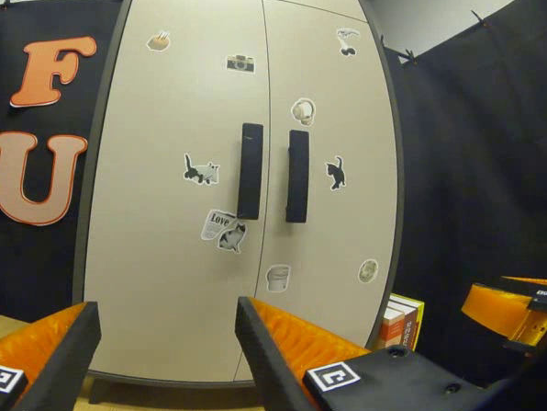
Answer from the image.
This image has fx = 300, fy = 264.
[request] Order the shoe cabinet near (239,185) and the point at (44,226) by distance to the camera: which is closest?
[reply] the shoe cabinet near (239,185)
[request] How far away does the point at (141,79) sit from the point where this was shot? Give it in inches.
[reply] ~15.0 in
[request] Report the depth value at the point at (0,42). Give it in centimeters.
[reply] ~53.6 cm
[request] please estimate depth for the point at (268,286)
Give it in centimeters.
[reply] ~43.7 cm
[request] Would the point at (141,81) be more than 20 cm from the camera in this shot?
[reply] yep
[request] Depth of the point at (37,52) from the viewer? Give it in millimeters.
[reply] ~612 mm
